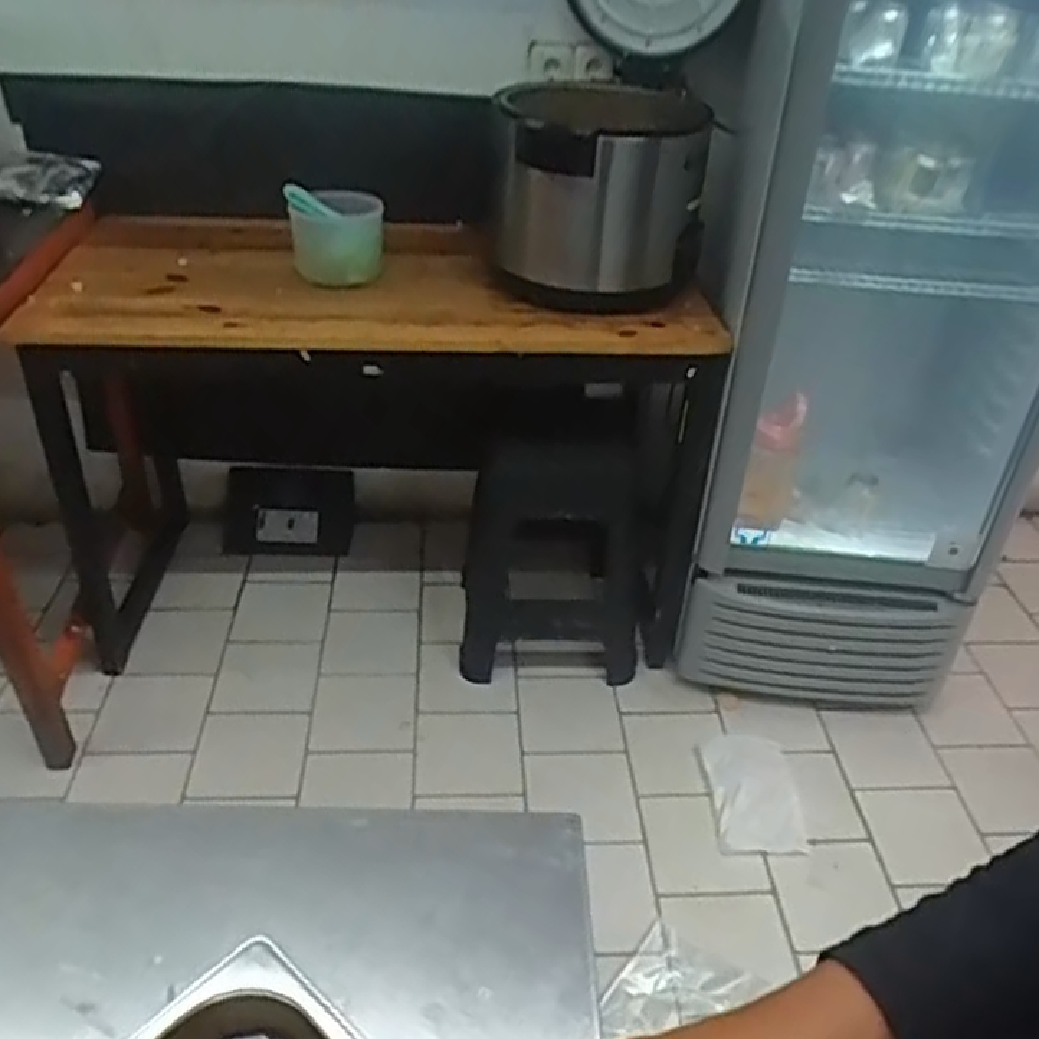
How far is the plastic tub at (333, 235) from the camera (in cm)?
157.4
